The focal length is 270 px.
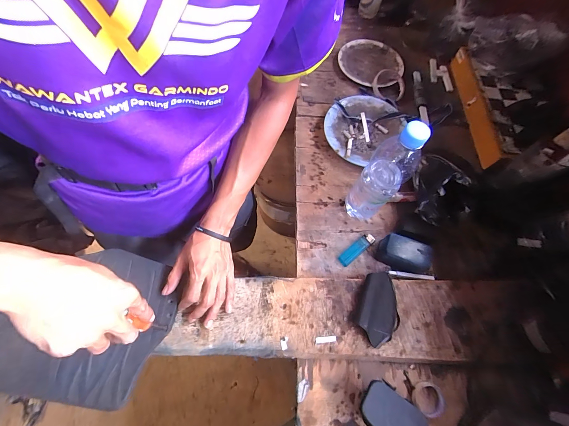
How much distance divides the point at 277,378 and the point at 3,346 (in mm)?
920

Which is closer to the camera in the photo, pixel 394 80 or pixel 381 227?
pixel 381 227

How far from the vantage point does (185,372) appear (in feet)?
3.684

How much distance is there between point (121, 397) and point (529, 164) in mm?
784

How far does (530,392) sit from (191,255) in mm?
578

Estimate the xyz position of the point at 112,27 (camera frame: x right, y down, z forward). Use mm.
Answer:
(-123, -133, 191)

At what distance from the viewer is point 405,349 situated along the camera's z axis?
431 millimetres

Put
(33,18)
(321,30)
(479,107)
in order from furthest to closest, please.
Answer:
(479,107)
(321,30)
(33,18)

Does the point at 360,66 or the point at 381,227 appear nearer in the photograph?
the point at 381,227

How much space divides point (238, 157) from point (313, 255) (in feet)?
0.746

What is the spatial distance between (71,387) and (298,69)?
0.545 metres

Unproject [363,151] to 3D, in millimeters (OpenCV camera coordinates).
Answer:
(177, -139, 602)

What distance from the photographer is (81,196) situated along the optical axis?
1.301ft

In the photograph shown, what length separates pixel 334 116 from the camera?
61.2 cm

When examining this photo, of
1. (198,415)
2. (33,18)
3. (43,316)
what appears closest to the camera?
(33,18)

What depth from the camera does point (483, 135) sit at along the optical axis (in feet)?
1.973

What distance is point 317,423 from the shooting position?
15.91 inches

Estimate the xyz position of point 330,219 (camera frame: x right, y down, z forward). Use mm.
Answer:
(92, 12, 537)

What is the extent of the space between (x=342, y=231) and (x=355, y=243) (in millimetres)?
33

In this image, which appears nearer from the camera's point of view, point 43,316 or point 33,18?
point 33,18

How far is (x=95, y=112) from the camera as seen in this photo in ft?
0.750

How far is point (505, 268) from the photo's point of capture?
1.660 feet

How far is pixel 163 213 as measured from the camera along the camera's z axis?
1.435ft
